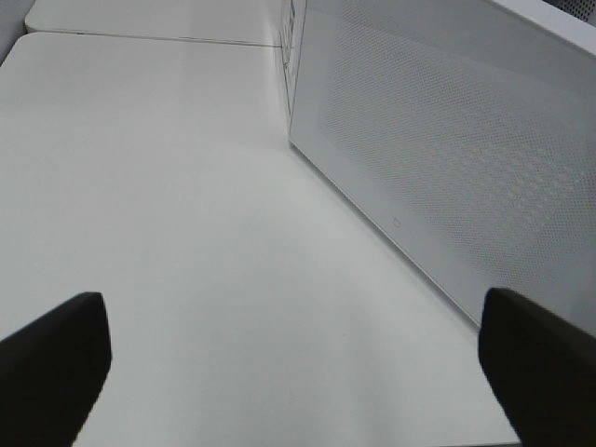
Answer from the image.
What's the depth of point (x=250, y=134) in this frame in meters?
0.551 m
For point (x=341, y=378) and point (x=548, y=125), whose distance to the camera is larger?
Point (x=341, y=378)
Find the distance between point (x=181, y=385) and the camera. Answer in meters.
0.349 m
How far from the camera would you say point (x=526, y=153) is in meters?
0.300 m
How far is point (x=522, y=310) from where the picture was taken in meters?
0.104 m
